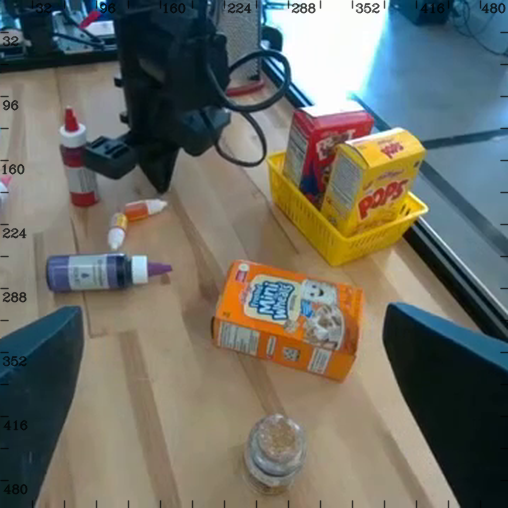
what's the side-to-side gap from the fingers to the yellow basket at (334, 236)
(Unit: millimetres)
right: 123 mm
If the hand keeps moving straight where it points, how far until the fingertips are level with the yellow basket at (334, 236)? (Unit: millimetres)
around 340 mm
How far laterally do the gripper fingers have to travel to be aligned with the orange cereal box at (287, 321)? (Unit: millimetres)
right: 61 mm
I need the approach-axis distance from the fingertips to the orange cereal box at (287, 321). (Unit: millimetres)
around 246 mm
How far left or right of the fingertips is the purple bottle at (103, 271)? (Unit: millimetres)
left: 104 mm
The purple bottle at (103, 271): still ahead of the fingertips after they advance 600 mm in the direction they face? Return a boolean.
false
